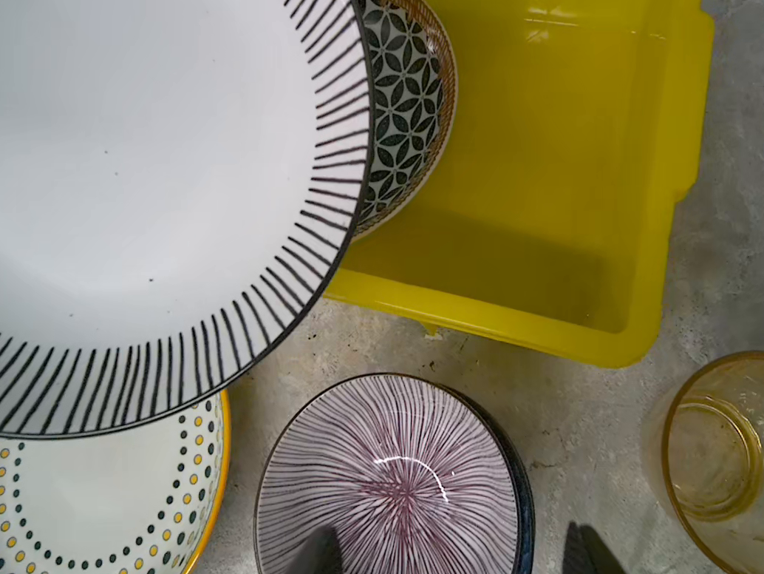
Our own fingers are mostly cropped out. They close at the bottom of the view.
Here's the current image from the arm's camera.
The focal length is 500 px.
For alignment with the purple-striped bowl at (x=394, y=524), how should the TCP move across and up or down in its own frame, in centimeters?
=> It's 2.5 cm to the left and 13.2 cm down.
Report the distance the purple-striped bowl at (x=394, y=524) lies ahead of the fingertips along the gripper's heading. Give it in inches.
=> Close to 4.3 in.
